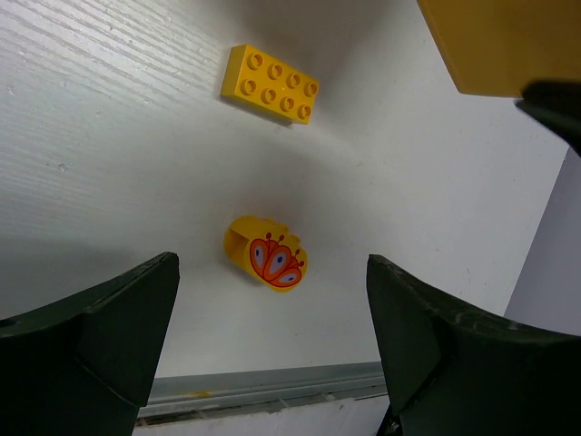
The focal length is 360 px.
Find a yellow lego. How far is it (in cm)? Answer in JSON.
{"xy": [260, 82], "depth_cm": 22.7}
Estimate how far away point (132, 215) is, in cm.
22.0
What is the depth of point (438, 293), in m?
0.100
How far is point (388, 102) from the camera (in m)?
0.332
